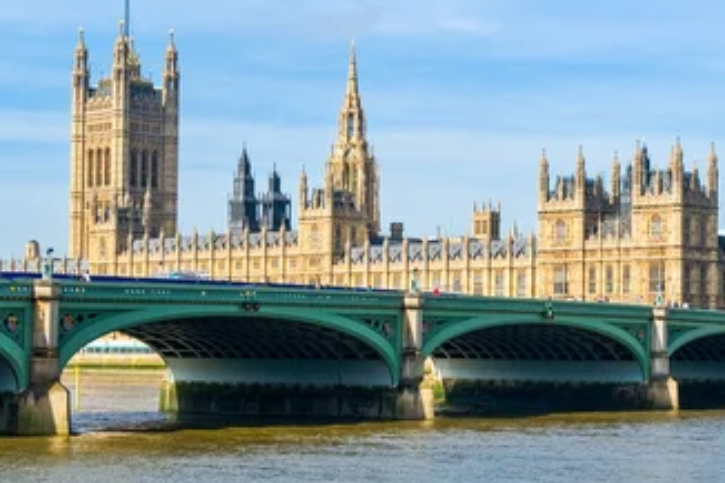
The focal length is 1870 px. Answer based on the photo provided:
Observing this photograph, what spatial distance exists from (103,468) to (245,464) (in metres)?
5.10

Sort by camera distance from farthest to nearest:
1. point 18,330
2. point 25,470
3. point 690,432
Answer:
point 690,432 > point 18,330 > point 25,470

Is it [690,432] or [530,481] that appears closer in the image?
[530,481]

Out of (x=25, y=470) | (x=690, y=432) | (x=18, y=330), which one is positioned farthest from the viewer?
(x=690, y=432)

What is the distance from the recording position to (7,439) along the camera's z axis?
6495 centimetres

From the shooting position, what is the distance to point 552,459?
62864 mm

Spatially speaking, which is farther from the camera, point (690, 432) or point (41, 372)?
point (690, 432)

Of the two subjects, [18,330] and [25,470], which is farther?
[18,330]

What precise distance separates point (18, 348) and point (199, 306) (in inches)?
337

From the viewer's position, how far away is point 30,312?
6564 centimetres

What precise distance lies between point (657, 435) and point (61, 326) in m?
25.4

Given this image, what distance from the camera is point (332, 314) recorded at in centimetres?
7732

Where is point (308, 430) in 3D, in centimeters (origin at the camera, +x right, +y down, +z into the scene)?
(-221, 768, 7570)

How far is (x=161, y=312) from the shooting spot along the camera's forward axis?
228 ft

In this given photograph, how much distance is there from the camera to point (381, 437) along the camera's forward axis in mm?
71938

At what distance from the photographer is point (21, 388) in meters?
65.5

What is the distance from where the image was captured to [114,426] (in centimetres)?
7820

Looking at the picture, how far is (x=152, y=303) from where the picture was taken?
6955 cm

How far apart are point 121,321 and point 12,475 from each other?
15810 millimetres

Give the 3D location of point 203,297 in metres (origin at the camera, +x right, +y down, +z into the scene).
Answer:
(-6.10, 2.14, 71.70)

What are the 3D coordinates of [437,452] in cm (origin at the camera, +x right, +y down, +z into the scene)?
(259, 735, 6477)

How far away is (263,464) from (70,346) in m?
10.8

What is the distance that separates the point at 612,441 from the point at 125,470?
2348 centimetres
